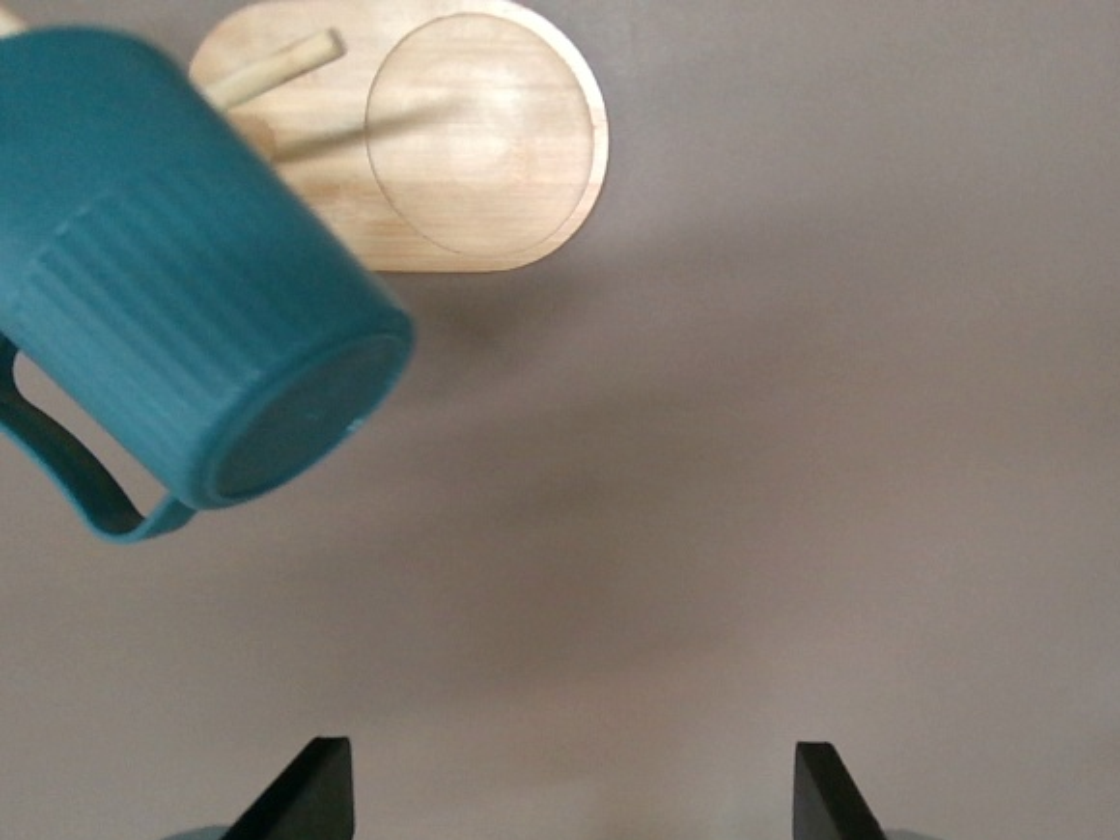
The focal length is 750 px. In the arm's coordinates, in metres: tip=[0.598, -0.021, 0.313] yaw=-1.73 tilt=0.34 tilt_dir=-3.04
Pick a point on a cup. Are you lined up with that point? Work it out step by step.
Cup: at (178, 290)
Going straight down, the gripper lands at: (557, 361)
Offset right in the picture ≈ -0.084 m
Offset up in the picture ≈ 0.095 m
Picture right, in the arm's axes = (cos(yaw), sin(yaw)) = (cos(-1.73), sin(-1.73)) = (-0.159, -0.987)
Picture up, in the arm's axes = (-sin(yaw), cos(yaw)) = (0.987, -0.159)
Move = offset right × picture right + offset up × picture up = -0.084 × (-0.159, -0.987) + 0.095 × (0.987, -0.159) = (0.107, 0.068) m
Goal = tip + move = (0.598, -0.021) + (0.107, 0.068) = (0.705, 0.047) m
Length of the move = √(0.107² + 0.068²) = 0.127 m
Lined up (within 0.02 m)? 0.127 ≥ 0.02, so no
